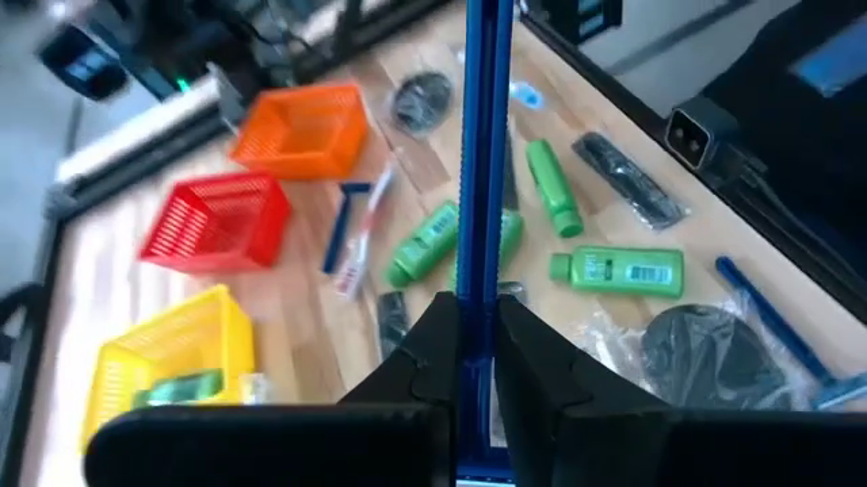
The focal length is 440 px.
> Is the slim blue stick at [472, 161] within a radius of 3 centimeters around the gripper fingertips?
No
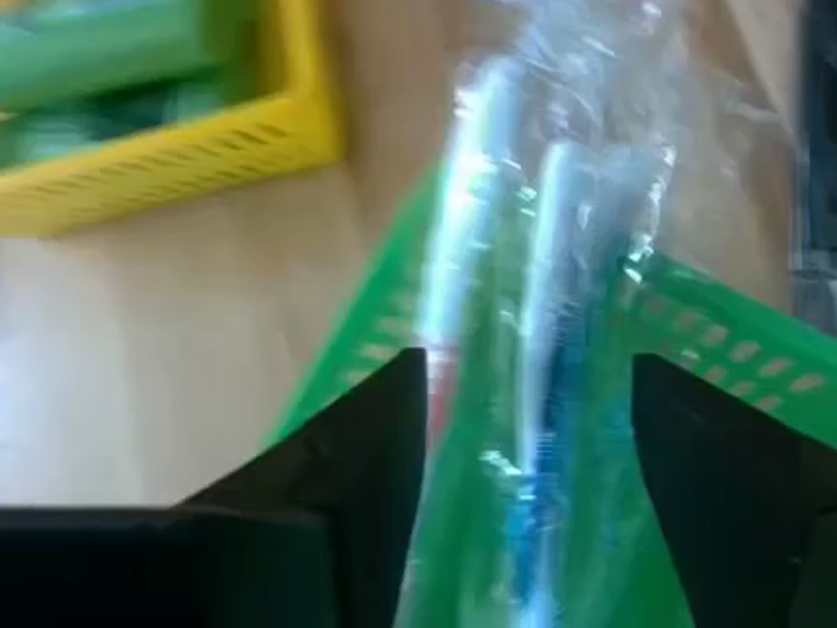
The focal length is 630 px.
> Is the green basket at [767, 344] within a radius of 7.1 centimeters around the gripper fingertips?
Yes
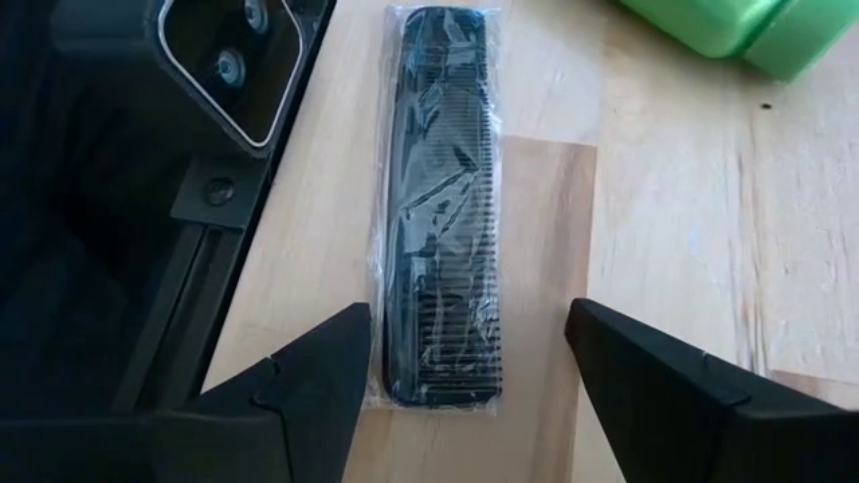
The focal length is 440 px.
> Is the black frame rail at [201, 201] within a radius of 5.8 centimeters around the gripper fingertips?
No
